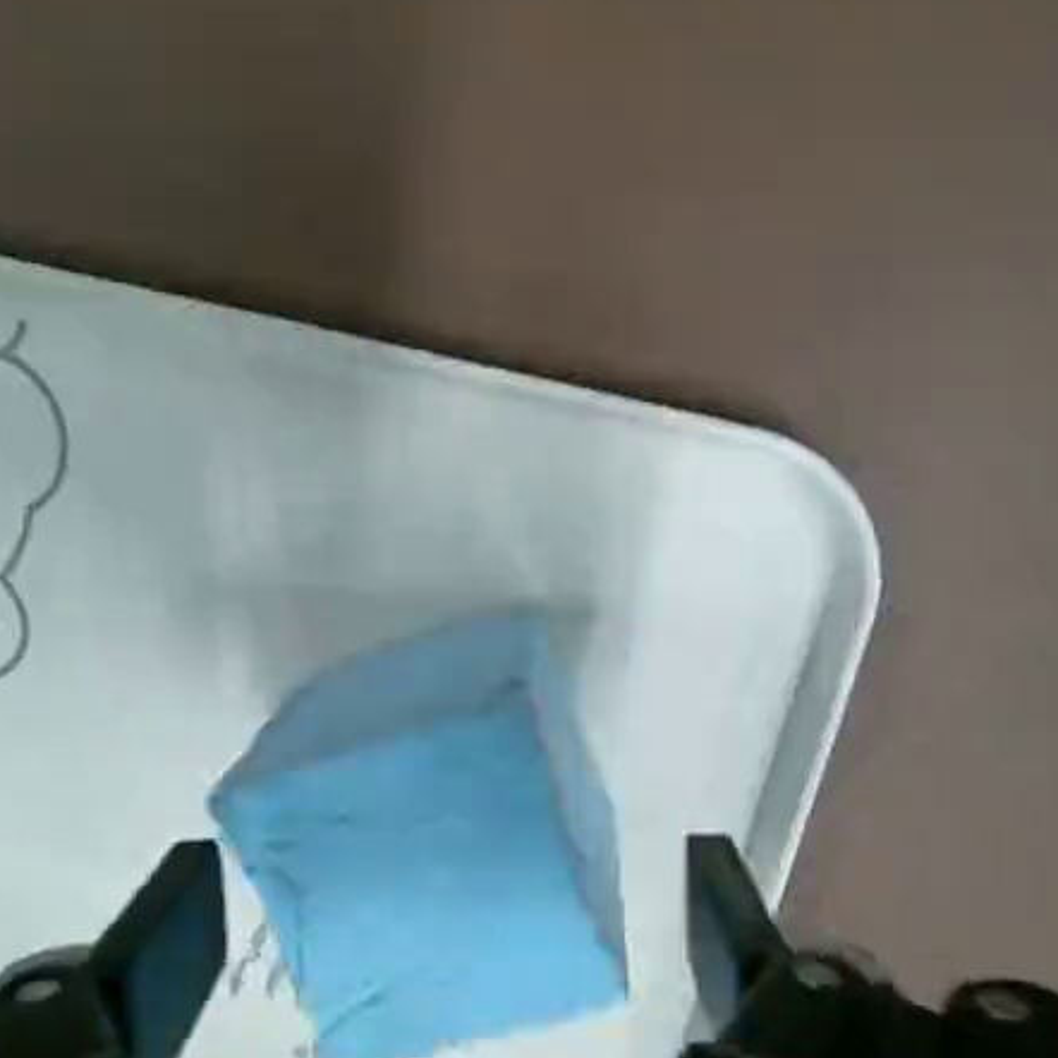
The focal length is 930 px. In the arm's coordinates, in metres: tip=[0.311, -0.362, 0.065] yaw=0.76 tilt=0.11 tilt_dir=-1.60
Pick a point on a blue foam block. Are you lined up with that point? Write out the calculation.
Blue foam block: pixel (424, 831)
Spot straight below the gripper: (462, 869)
Error right in the image: about -0.005 m
Error up in the image: about 0.010 m
Image right, in the arm's axes = (cos(yaw), sin(yaw)) = (cos(0.76), sin(0.76)) = (0.725, 0.689)
Image up, in the arm's axes = (-sin(yaw), cos(yaw)) = (-0.689, 0.725)
Move = error right * image right + error up * image up = -0.005 * (0.725, 0.689) + 0.010 * (-0.689, 0.725) = (-0.011, 0.004) m
Target = tip + move = (0.311, -0.362) + (-0.011, 0.004) = (0.300, -0.358) m
Distance to move = sqrt((-0.011)^2 + 0.004^2) = 0.012 m
Lined up (within 0.02 m)? 0.012 < 0.02, so yes
